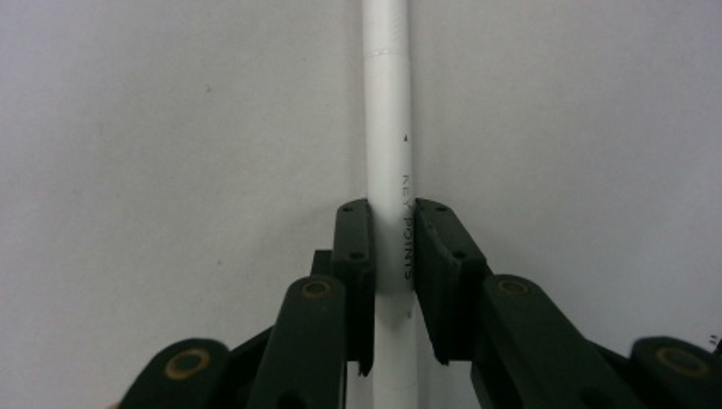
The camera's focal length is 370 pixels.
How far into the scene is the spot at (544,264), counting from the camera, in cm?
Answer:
Approximately 11.3 cm.
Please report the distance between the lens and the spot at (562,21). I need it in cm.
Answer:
Approximately 11.2 cm.
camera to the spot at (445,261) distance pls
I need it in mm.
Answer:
Approximately 73 mm.
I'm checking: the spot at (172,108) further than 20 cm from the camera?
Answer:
No.
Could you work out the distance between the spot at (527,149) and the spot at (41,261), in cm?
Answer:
Approximately 15.5 cm.
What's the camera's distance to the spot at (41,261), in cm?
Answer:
Approximately 11.5 cm.
